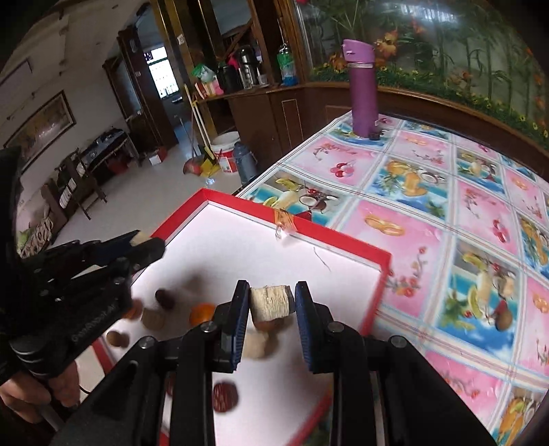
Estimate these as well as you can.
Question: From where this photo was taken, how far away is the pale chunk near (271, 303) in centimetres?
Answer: 10.5

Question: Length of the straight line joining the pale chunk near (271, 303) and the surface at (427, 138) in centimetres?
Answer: 49.9

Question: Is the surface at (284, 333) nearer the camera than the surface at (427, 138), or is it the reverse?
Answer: surface at (284, 333)

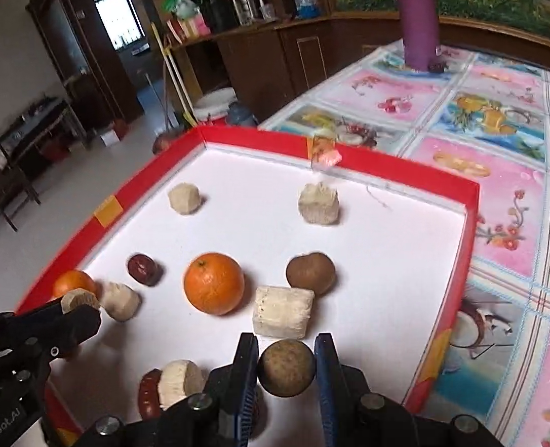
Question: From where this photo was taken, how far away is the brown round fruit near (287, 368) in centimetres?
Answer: 10.9

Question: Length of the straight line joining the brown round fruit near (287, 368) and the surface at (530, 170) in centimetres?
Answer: 26.1

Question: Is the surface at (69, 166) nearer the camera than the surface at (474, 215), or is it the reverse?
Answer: surface at (474, 215)

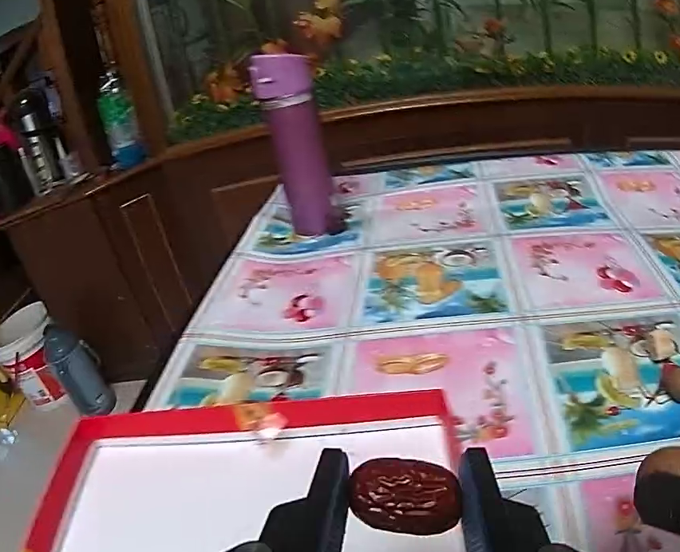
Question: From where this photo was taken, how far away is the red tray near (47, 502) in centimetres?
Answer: 24.8

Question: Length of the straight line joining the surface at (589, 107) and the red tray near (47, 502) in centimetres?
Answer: 144.2

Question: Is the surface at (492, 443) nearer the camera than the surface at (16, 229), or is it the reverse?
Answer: surface at (492, 443)

